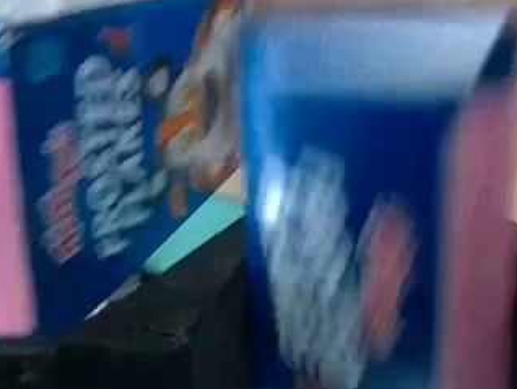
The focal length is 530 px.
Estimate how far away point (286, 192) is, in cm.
7.0
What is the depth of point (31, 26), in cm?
9.0
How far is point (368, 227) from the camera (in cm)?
6.9
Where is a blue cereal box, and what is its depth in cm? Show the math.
Position in the image: (377, 77)
Endpoints: (247, 213), (506, 213)
Size in the image = 506 - 247 = 259 px
True size ≈ 3.6 cm
Depth = focal length * true size / size in the image = 530 * 3.6 / 259 = 7.4 cm
